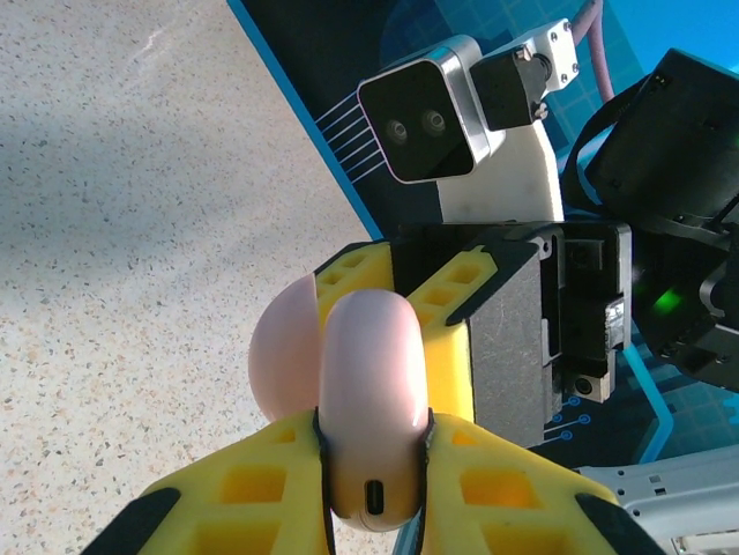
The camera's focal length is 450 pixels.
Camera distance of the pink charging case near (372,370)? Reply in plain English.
It's roughly 8 centimetres from the lens.
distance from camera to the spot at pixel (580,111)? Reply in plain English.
It's 59 centimetres away.
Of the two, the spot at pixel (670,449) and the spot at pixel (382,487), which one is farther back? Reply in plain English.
The spot at pixel (670,449).
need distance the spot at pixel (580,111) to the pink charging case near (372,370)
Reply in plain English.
Approximately 63 centimetres.
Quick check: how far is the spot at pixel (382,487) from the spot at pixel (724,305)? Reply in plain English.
About 20 centimetres.
